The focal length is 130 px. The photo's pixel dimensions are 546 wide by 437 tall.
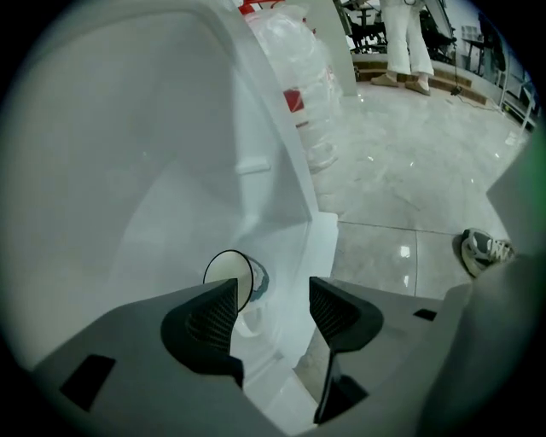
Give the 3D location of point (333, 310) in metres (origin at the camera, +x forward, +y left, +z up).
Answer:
(0.059, -0.034, -0.053)

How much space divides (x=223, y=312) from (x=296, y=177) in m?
0.15

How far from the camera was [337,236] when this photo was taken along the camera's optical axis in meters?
0.24

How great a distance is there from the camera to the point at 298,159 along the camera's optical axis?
147mm

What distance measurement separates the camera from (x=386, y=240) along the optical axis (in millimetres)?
219

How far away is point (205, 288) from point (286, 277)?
171mm

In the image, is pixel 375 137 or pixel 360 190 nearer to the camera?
pixel 360 190

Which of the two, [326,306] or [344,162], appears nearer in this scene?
[326,306]

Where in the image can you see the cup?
(223, 270)

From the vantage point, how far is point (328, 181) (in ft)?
1.17

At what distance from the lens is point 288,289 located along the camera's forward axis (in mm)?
207

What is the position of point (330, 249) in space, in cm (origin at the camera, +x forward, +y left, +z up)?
(22.5, -10.7, -6.0)

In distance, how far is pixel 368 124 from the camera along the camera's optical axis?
42.7 centimetres

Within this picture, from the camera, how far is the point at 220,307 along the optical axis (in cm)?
6.8

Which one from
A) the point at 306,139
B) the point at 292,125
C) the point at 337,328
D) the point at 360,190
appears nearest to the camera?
the point at 337,328

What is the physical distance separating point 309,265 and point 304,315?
87 mm

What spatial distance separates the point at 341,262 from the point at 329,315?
20.9 cm

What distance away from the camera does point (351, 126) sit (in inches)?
18.09
